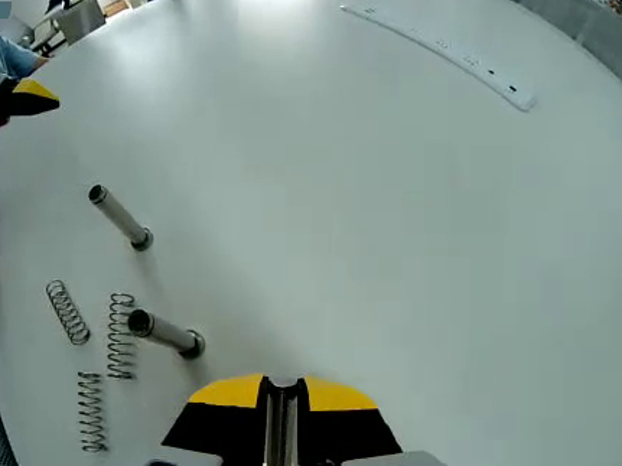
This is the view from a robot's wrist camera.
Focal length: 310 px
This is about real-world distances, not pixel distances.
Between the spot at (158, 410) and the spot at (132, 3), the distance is 339.4cm.
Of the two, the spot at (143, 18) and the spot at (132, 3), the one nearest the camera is the spot at (143, 18).
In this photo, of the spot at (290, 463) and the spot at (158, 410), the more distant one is the spot at (158, 410).
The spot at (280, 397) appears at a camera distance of 10.3cm.
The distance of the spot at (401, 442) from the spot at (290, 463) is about 5.9cm.
